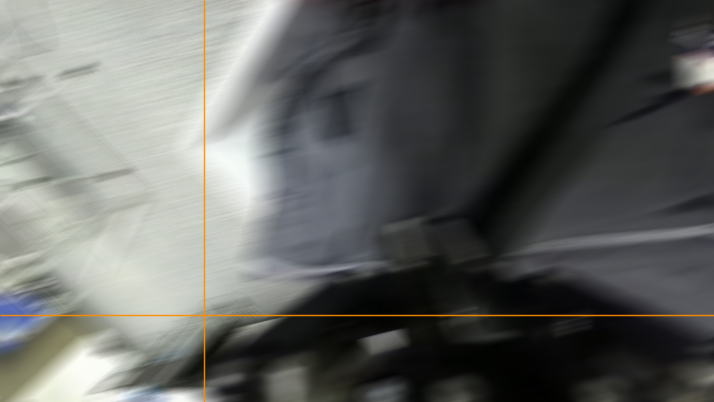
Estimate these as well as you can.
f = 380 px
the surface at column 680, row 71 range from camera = 0.8ft
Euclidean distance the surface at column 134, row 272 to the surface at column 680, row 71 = 12.6ft
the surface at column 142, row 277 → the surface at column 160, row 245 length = 3.0ft
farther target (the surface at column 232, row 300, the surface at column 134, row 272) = the surface at column 134, row 272
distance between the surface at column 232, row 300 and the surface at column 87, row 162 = 4.1ft
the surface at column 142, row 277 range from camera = 11.0ft
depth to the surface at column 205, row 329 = 8.6ft
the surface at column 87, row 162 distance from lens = 7.8ft
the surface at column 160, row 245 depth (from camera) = 8.8ft
